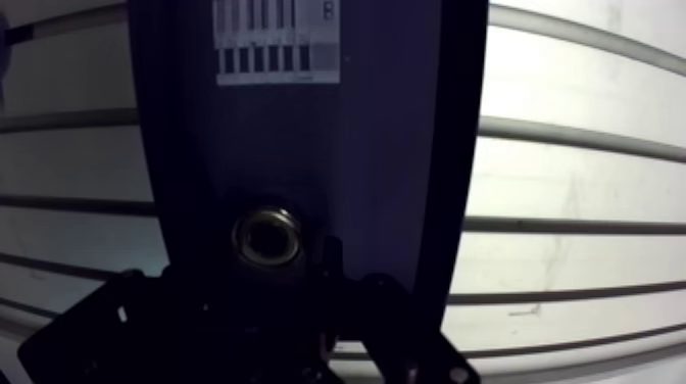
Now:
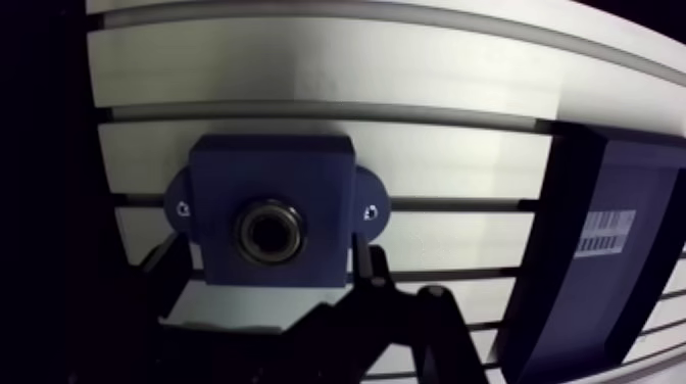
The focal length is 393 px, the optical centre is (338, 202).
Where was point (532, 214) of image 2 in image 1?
[133, 23]
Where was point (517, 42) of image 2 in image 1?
out of view
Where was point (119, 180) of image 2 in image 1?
out of view
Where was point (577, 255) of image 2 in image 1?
[222, 84]
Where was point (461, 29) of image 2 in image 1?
out of view
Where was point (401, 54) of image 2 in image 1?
out of view
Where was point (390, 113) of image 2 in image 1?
out of view
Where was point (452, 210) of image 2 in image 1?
[51, 36]
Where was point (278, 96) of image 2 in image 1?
out of view
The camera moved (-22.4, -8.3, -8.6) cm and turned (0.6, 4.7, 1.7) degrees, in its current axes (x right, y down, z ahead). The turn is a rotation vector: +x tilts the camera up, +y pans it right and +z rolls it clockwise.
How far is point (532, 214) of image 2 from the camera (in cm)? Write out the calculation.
Match in image 1: (133, 23)
Lens distortion: too large to triangulate
Depth ≈ 22.1 cm
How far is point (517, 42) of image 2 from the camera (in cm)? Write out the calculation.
Match in image 1: out of view, so can't triangulate
Depth ≈ 17.4 cm
